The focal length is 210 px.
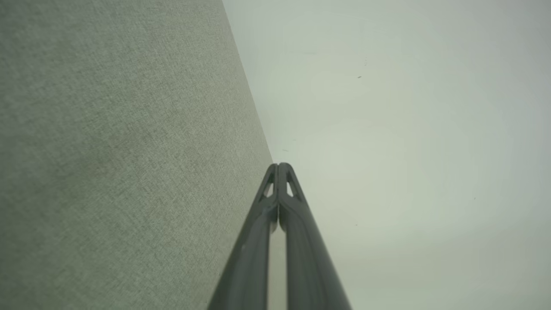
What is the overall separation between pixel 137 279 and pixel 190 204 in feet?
0.254

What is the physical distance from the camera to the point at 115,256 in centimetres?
13.3

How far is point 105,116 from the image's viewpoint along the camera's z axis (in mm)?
140

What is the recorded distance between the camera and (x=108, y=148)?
13.9 cm

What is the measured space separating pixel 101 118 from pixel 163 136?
2.08 inches

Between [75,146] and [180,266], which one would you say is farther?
[180,266]

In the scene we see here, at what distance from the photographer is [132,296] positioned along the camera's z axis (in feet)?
0.460

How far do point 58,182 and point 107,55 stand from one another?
9.7 centimetres

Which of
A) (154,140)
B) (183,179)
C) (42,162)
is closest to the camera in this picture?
(42,162)

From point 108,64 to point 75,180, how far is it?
3.46 inches

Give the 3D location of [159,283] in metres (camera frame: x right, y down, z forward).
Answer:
(-0.093, 0.095, 0.164)

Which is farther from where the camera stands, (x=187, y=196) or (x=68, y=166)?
(x=187, y=196)

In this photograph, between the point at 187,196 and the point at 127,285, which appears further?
the point at 187,196

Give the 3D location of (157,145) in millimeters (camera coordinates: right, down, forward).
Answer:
(-102, -17, 180)

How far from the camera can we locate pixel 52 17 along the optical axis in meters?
0.114

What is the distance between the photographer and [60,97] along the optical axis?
0.377ft

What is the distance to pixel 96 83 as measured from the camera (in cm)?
13.7

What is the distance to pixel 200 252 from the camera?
21.5cm

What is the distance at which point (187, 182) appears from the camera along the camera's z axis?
208mm

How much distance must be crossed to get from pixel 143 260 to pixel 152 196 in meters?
0.049

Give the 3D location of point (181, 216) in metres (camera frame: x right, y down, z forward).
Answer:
(-0.088, 0.049, 0.196)

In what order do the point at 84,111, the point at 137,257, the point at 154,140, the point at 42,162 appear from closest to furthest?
the point at 42,162
the point at 84,111
the point at 137,257
the point at 154,140

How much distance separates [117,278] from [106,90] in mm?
129
